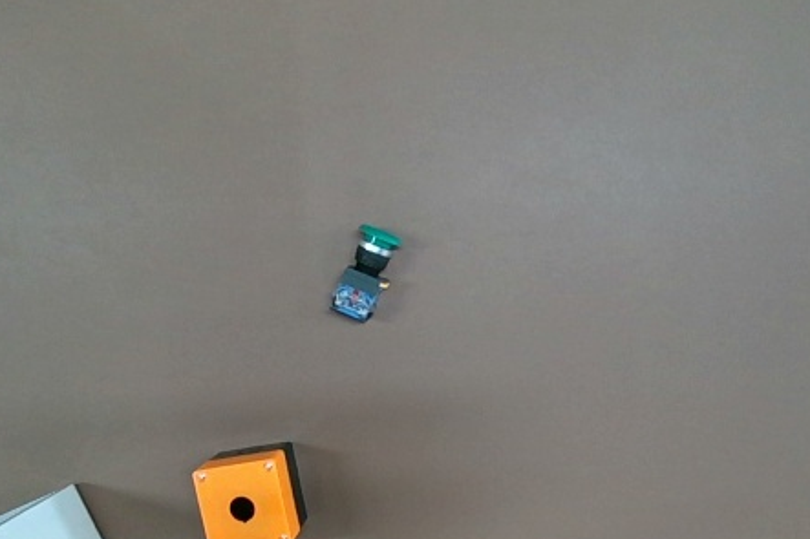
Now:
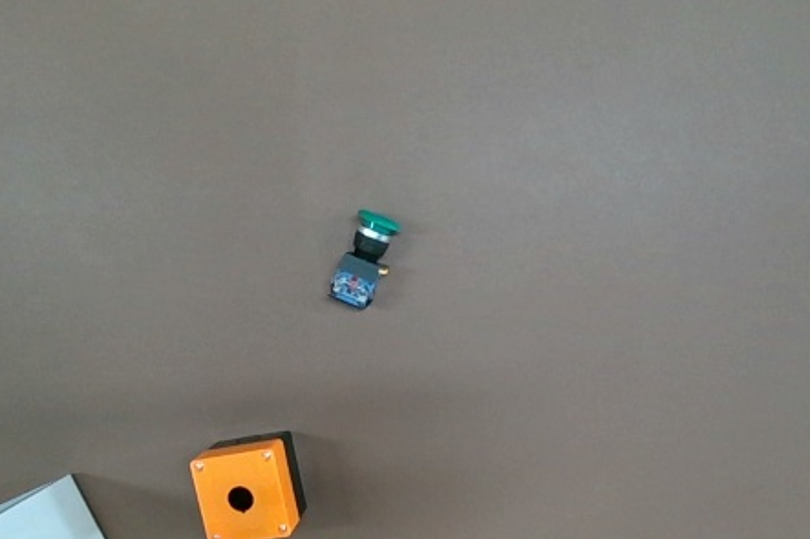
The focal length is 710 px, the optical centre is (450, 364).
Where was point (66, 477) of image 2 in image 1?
[69, 487]
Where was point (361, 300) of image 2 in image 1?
[362, 313]
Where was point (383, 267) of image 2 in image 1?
[383, 281]
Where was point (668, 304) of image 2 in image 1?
[664, 318]
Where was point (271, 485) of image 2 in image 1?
[272, 495]
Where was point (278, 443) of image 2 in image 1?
[280, 453]
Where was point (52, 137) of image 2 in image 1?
[59, 153]
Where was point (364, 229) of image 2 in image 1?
[366, 243]
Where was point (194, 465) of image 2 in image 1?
[197, 475]
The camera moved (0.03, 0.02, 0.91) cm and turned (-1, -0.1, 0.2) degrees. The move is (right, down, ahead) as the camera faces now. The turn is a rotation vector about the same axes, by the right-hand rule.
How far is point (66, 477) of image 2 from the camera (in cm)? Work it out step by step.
Same point in image 1: (69, 487)
Lens distortion: small
Without the rotation = (69, 487) rotated by (1, 0.1, -0.2) degrees = (72, 475)
Parallax in x = 72 − 66 = 6 px, too small to triangulate
Depth ≈ 64.5 cm
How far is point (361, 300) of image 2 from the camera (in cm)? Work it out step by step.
Same point in image 1: (362, 313)
Lens distortion: small
Without the rotation = (362, 313) rotated by (1, 0.1, -0.2) degrees = (363, 301)
Parallax in x = 363 − 361 = 2 px, too small to triangulate
Depth ≈ 60.1 cm
